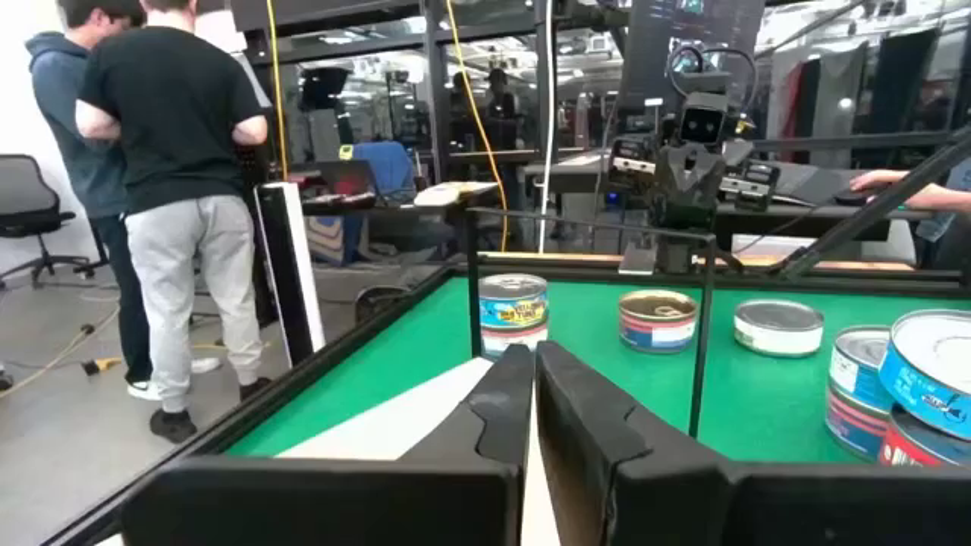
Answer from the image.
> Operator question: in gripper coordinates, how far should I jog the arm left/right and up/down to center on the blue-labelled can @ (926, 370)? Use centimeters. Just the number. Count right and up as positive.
(24.1, -9.1)
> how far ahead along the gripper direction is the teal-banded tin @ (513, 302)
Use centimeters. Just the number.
36.4
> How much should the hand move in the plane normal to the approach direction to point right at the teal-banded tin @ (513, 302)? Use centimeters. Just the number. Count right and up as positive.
(1.3, -14.0)
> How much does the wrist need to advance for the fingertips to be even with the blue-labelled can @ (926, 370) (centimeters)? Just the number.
14.9
